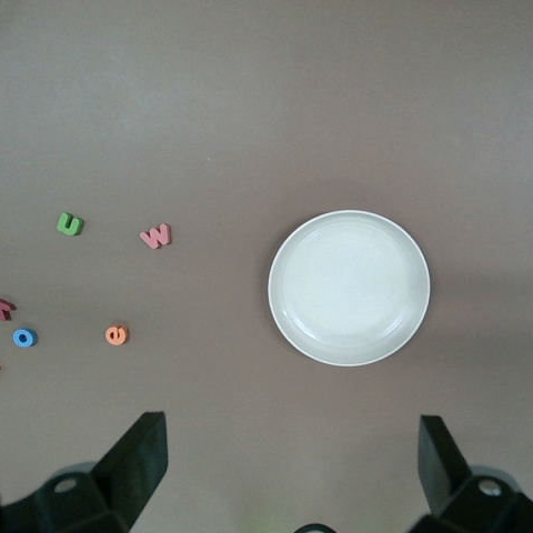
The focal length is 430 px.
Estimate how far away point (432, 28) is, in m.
0.49
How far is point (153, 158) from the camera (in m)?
0.52
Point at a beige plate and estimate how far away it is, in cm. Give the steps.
Position in the image: (350, 288)
Endpoints: (268, 288), (430, 288)
Span in pixels = 430 - 268 = 162 px
True span ≈ 20.0 cm
Distance from the camera = focal length · true span / span in pixels = 430 · 20.0 / 162 = 53.1 cm
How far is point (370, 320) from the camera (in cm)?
55.7
